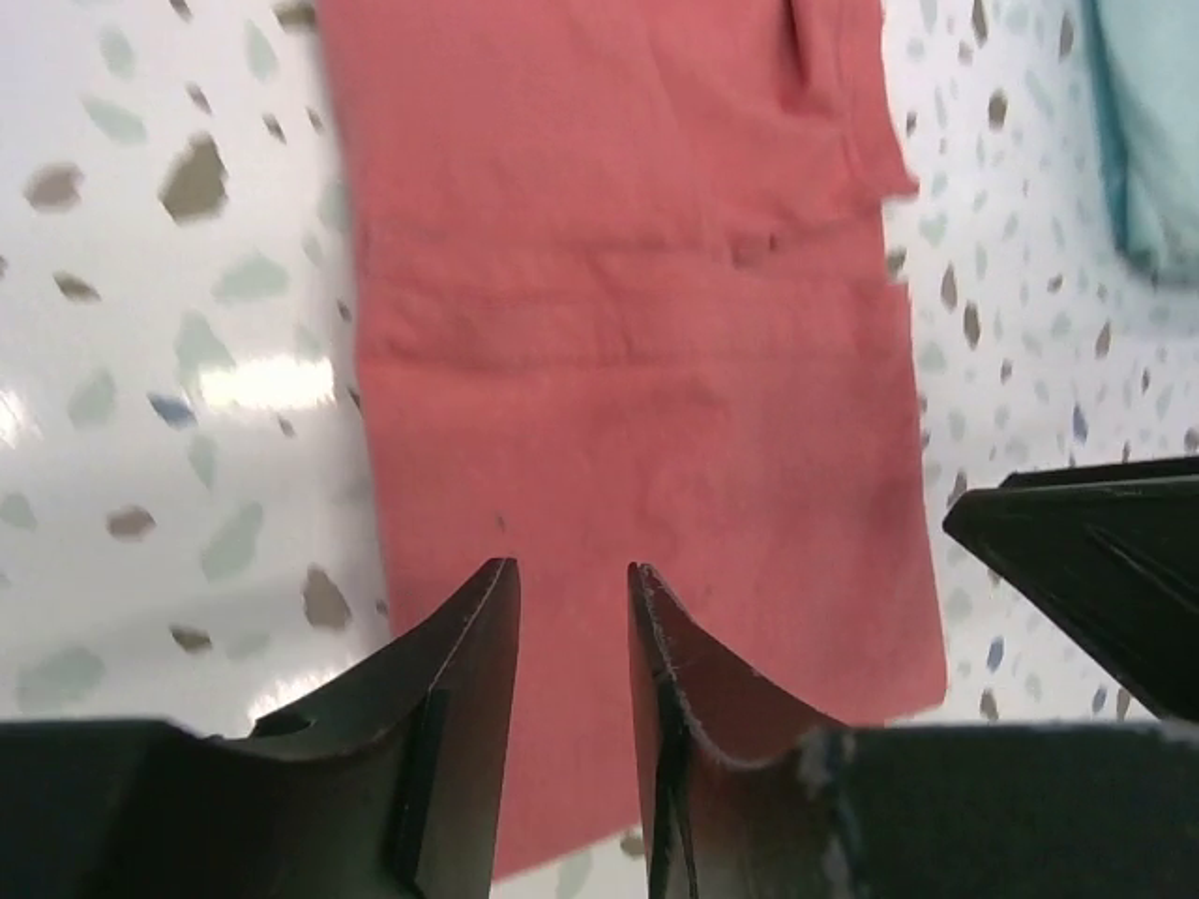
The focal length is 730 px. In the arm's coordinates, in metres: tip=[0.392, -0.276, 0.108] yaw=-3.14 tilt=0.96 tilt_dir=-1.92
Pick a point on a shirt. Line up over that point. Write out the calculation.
Shirt: at (637, 338)
Where the gripper would land: (456, 544)
Error right in the image ≈ 0.064 m
Error up in the image ≈ 0.070 m
Image right, in the arm's axes = (cos(yaw), sin(yaw)) = (cos(-3.14), sin(-3.14)) = (-1.000, -0.002)
Image up, in the arm's axes = (-sin(yaw), cos(yaw)) = (0.002, -1.000)
Move = error right * image right + error up * image up = 0.064 * (-1.000, -0.002) + 0.070 * (0.002, -1.000) = (-0.064, -0.070) m
Goal = tip + move = (0.392, -0.276) + (-0.064, -0.070) = (0.328, -0.346) m
Distance to move = sqrt((-0.064)^2 + (-0.070)^2) = 0.095 m
Lined up before the move (within 0.02 m)? 0.095 >= 0.02, so no
